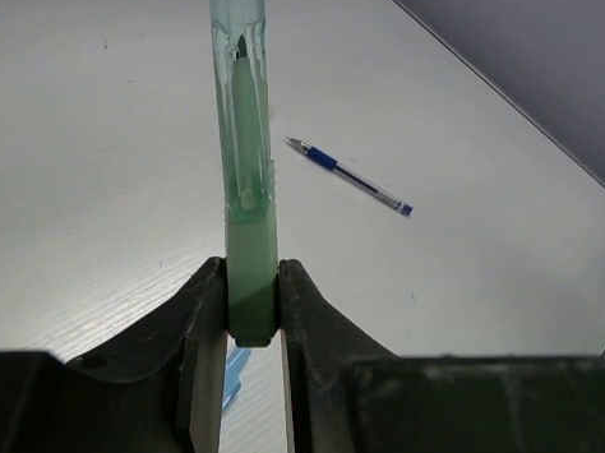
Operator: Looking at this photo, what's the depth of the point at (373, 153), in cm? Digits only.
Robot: 51.5
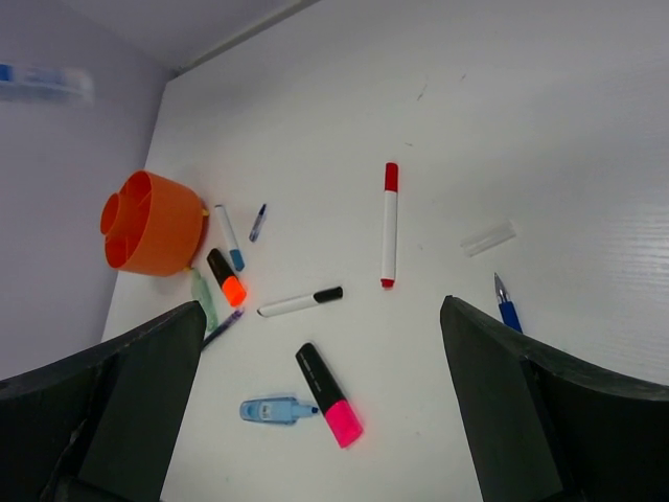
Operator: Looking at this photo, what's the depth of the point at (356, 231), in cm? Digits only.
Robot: 42.2
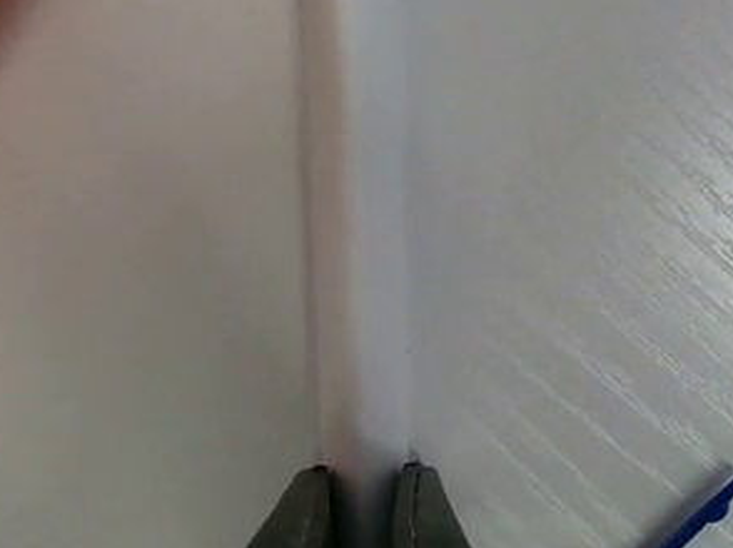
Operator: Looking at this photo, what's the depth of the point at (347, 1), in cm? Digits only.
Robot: 14.0
